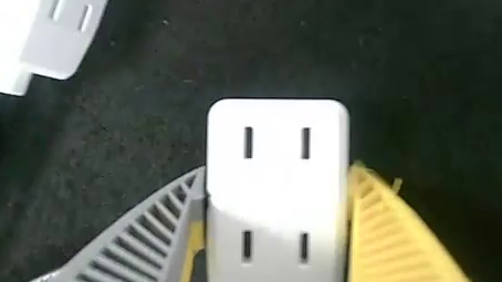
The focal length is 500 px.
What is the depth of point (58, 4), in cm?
12.8
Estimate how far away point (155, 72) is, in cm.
13.9
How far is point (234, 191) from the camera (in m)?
0.106
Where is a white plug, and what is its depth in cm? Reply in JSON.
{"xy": [276, 152], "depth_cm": 10.5}
